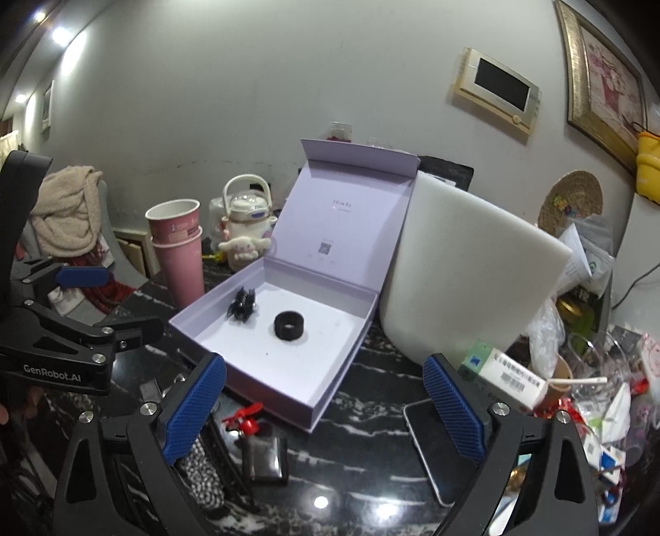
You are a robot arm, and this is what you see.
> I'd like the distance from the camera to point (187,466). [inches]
Roughly 6.8 in
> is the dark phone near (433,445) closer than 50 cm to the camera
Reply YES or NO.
YES
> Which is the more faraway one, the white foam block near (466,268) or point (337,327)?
Point (337,327)
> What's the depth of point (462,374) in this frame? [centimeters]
Roughly 26.3 cm
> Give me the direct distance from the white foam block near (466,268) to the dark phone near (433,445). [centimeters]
Roughly 21.0 cm
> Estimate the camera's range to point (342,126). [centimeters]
Roughly 50.9 cm
